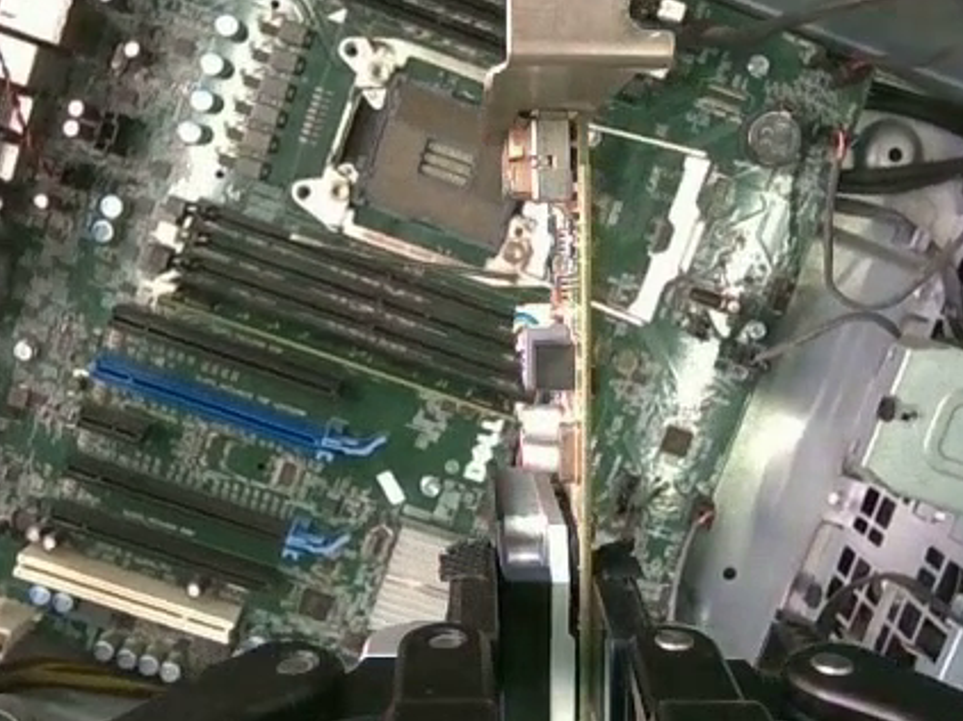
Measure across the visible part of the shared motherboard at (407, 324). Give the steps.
True size ≈ 29.2 cm
Opposite edges: (15, 178), (729, 445)
Size in the image = √((729 − 15)² + (445 − 178)²) = 762 px
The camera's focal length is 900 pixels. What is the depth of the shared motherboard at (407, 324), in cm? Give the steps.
Depth = focal length × true size ÷ size in the image = 900 × 29.2 ÷ 762 = 34.5 cm
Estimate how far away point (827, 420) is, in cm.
37.3
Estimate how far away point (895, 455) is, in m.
0.277
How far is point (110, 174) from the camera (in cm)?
33.8
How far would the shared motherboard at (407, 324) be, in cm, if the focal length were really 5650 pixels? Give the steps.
Depth = focal length × true size ÷ size in the image = 5650 × 29.2 ÷ 762 = 216.5 cm
